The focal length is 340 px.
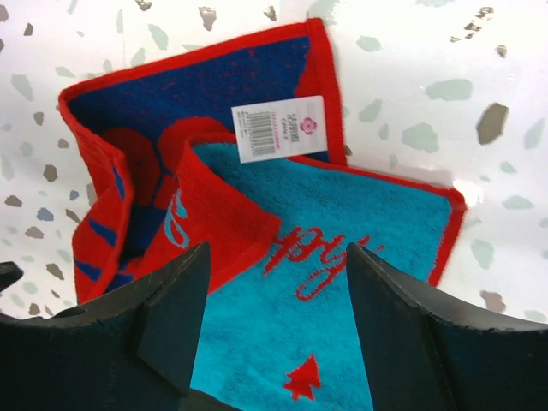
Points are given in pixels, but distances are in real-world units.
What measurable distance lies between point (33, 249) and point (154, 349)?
287 mm

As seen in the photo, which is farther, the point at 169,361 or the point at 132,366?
the point at 169,361

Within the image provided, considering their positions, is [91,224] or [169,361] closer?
[169,361]

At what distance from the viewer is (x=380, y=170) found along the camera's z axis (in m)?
0.19

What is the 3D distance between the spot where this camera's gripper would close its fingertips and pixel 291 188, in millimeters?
60

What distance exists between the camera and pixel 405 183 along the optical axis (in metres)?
0.18

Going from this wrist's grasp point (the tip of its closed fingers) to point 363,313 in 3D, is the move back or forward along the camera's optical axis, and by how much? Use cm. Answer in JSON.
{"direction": "back", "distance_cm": 2.9}

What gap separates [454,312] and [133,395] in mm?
73

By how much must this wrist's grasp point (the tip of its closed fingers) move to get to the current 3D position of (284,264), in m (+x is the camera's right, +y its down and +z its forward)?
(0.004, 0.016, 0.064)

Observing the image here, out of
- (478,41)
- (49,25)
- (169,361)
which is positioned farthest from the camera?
(49,25)

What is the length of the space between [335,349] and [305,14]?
0.21m

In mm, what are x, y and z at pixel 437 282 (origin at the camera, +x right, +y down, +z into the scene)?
(97, 44, 206)

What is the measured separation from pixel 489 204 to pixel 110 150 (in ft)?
0.67

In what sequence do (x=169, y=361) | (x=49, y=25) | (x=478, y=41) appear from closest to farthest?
(x=169, y=361), (x=478, y=41), (x=49, y=25)

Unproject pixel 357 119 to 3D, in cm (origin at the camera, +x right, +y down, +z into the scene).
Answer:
(4.2, -5.0, 18.5)

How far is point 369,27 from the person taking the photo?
0.17 m

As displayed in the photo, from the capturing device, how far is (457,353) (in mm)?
57

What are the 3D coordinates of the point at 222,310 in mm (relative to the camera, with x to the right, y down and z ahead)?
(-43, 73, 247)

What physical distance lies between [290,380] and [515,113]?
0.22m

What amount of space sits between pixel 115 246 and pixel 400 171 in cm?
18.7

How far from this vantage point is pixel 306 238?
20.7 centimetres

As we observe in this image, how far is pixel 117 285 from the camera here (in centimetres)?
25.8

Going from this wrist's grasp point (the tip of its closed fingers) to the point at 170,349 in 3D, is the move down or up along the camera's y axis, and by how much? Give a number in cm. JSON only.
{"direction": "down", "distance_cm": 2.2}

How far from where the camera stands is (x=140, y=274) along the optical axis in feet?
0.78

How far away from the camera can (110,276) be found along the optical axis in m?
0.25

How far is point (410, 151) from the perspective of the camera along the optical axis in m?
0.18
